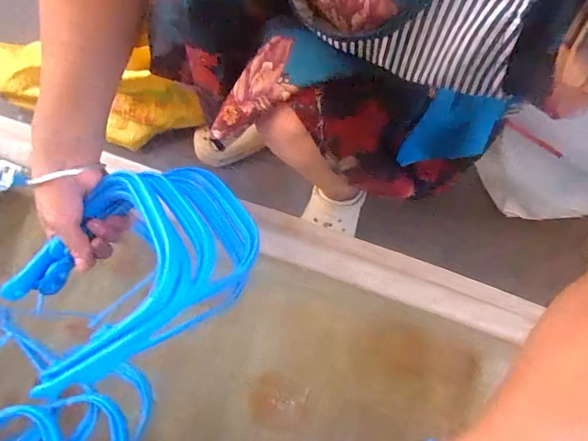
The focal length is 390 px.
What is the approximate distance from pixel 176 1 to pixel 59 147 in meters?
0.174

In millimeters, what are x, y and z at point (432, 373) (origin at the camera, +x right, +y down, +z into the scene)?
(227, 251, 646)

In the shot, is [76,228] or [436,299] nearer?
[76,228]

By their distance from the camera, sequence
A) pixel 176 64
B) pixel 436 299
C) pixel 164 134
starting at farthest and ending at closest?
pixel 164 134 → pixel 436 299 → pixel 176 64

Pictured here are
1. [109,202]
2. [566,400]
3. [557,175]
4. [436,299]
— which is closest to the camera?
[566,400]

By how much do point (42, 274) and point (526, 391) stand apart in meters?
0.448

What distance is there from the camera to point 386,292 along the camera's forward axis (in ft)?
1.847

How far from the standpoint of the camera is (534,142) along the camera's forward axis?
70.4 centimetres

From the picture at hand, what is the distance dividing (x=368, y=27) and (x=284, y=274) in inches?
19.85

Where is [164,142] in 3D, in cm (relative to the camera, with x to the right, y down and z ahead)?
(-26.2, -15.8, 78.2)

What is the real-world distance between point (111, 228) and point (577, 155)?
2.297ft

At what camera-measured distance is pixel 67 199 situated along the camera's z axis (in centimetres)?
38.2

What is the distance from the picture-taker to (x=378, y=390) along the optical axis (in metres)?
0.646

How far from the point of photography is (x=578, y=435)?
239 mm

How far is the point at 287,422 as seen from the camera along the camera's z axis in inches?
24.18

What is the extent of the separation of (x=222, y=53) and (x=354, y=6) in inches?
5.73

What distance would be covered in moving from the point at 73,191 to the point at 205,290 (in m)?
0.166

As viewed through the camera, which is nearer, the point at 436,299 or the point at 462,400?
the point at 436,299

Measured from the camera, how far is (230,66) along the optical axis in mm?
364

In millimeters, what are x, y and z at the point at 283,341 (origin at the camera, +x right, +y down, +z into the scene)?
(-18, 209, 672)

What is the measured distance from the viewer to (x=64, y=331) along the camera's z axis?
28.03 inches

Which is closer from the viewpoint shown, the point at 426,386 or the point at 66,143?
the point at 66,143

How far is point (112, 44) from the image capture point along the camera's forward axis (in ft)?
1.225
